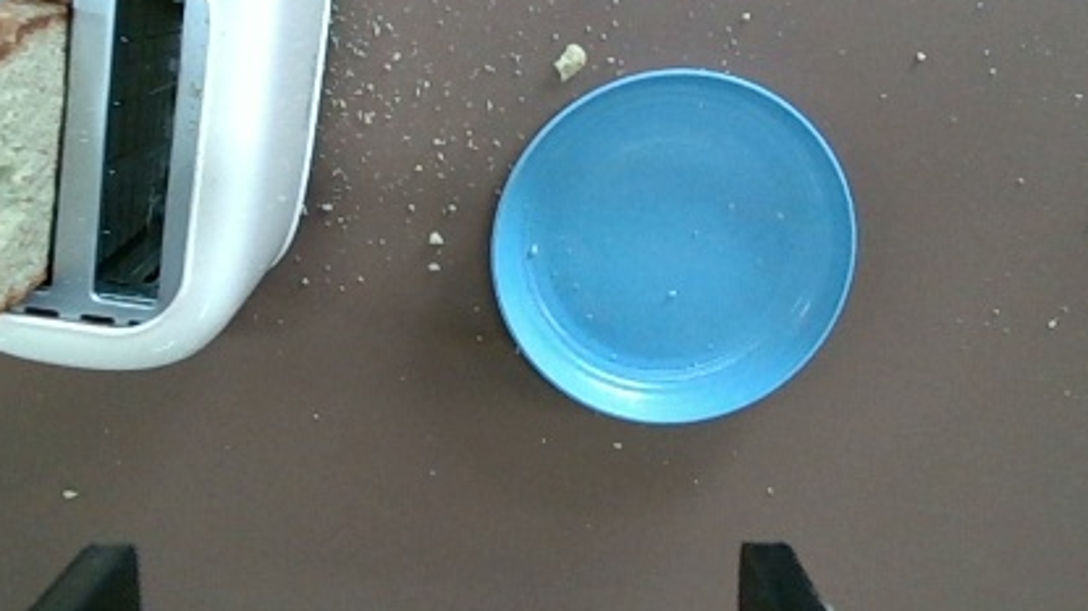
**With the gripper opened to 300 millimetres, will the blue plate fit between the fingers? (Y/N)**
Y.

